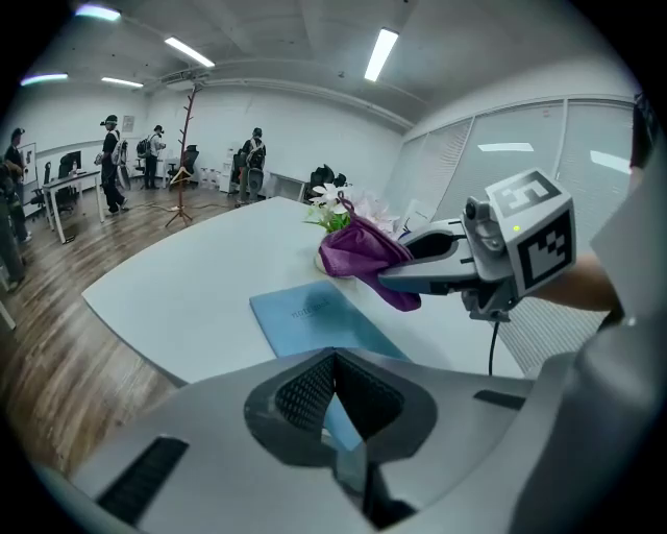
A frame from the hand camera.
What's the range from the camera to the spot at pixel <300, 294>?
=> 24.4 centimeters
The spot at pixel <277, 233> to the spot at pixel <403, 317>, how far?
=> 39.5 centimeters
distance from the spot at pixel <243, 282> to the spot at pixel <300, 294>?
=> 9.7 centimeters
